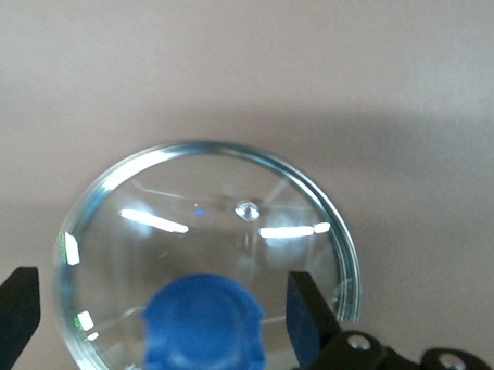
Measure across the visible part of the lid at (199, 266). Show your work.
Actual span ≈ 17.7 cm
Endpoints: (57, 266), (357, 266)
Span in pixels = 357 - 57 = 300 px
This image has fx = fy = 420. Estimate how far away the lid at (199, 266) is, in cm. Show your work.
Depth = focal length · actual span / span in pixels = 420 · 17.7 / 300 = 24.8 cm
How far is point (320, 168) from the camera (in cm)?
24.1
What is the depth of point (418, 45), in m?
0.23
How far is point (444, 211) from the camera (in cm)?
24.0
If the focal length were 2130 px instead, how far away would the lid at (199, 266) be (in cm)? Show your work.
Depth = focal length · actual span / span in pixels = 2130 · 17.7 / 300 = 125.7 cm
